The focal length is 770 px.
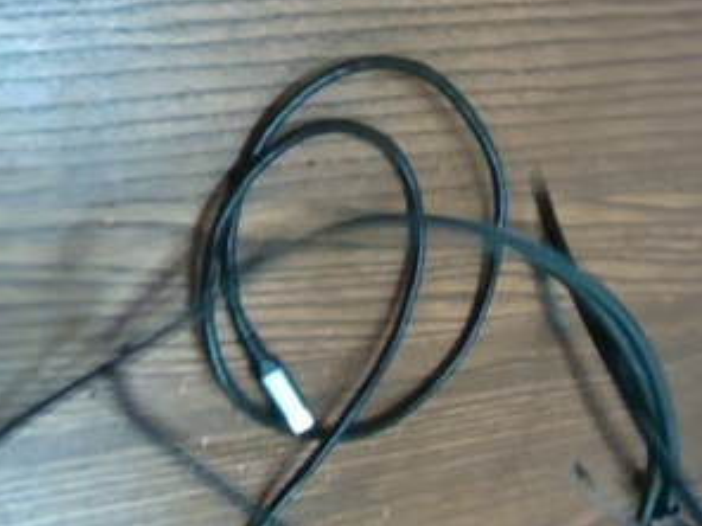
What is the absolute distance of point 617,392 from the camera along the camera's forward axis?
1.321 ft

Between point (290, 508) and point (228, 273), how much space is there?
102 mm

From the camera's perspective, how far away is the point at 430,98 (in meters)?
0.30

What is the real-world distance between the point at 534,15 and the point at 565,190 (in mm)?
77

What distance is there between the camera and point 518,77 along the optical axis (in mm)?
322

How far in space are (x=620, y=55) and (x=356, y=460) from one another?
0.21m

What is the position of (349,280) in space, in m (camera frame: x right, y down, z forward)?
(-0.001, 0.007, 0.293)

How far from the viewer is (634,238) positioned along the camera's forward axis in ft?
1.26

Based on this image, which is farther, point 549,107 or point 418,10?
point 549,107

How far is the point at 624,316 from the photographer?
0.39 meters

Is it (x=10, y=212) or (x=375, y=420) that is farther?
(x=375, y=420)

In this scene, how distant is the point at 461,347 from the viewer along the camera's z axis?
330 mm

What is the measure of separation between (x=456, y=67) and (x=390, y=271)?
3.23 inches

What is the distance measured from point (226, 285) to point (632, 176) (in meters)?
0.21

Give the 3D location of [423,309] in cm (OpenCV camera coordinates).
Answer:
(2.8, 1.9, 31.7)

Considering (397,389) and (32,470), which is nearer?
(32,470)

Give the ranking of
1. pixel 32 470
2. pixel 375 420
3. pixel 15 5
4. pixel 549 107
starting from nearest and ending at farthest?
pixel 15 5, pixel 32 470, pixel 375 420, pixel 549 107

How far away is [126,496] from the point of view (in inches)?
10.08

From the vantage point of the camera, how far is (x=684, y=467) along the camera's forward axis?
45.3cm

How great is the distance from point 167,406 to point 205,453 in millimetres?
25

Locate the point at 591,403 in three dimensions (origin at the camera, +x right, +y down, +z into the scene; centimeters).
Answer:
(11.7, 7.0, 39.3)

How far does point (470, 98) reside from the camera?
30.9cm

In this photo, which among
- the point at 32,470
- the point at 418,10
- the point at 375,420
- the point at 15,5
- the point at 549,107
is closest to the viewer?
the point at 15,5
